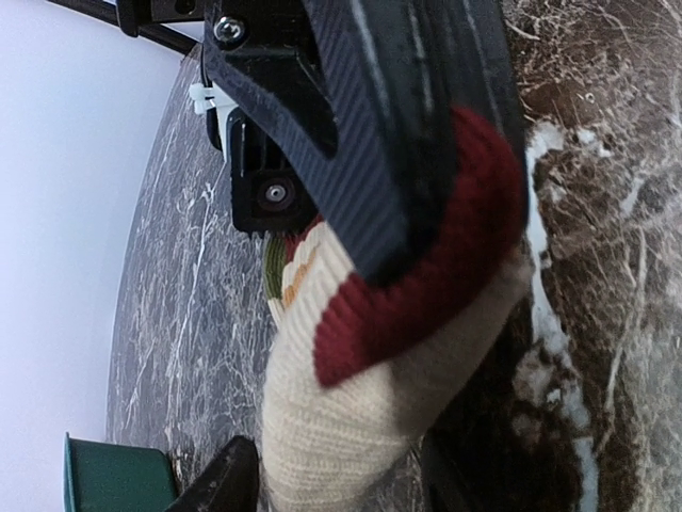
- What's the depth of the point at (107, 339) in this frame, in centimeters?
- 53.3 cm
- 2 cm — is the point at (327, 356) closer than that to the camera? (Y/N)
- N
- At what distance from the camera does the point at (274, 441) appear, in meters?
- 0.065 m
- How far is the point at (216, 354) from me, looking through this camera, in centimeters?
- 21.0 cm
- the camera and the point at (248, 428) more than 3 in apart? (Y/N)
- Y
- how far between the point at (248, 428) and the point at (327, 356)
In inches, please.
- 5.6 in
